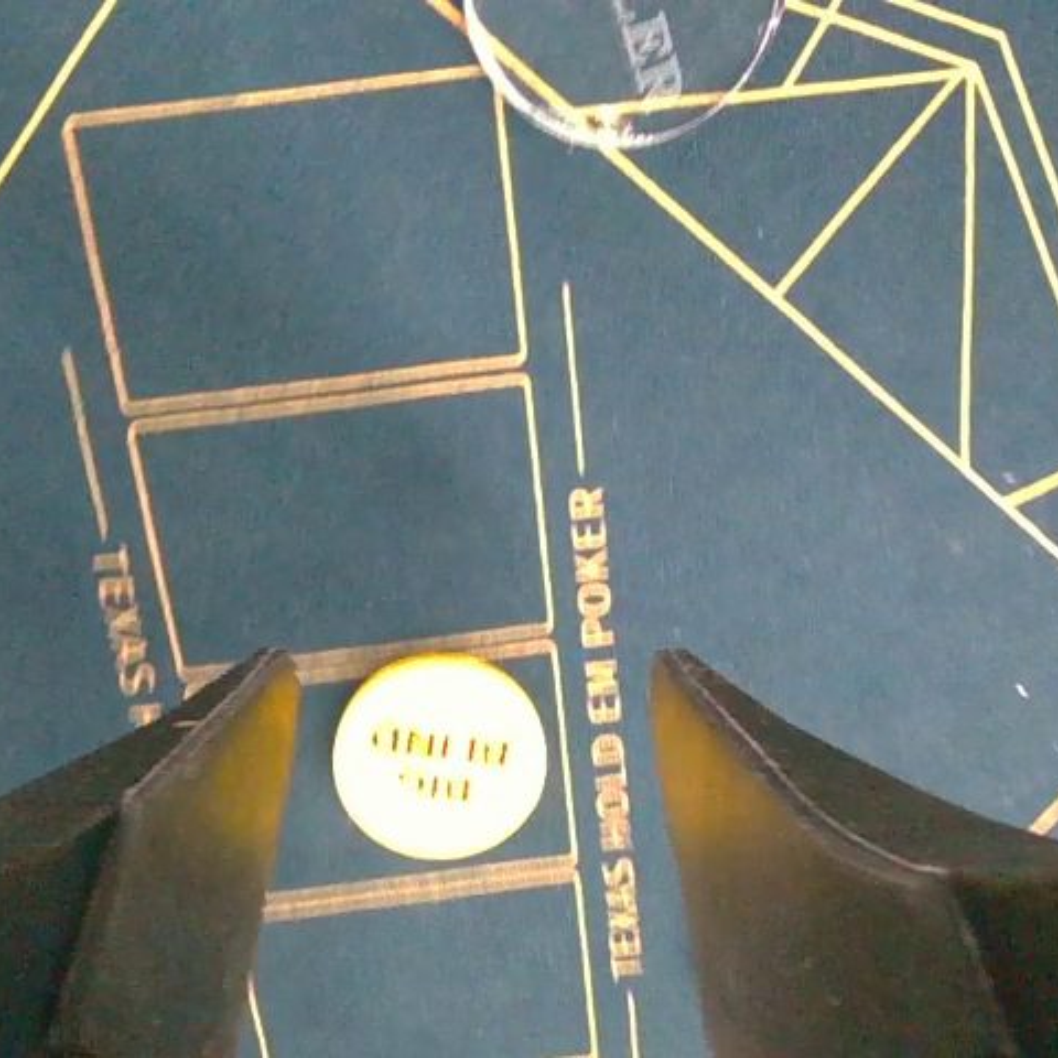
Distance, the yellow disc seen at <441, 757> to the navy mat seen at <305, 221>? [cm] Just the number.
Answer: 12.4
Tell me the width of the yellow disc seen at <441, 757> in the real world. [cm] Just the number.
Answer: 5.1
Along the viewing direction, how far away is the yellow disc seen at <441, 757>? [cm] Just the number.
Answer: 22.5
What is the depth value of the navy mat seen at <305, 221>? [cm] Just the number.
Answer: 19.8
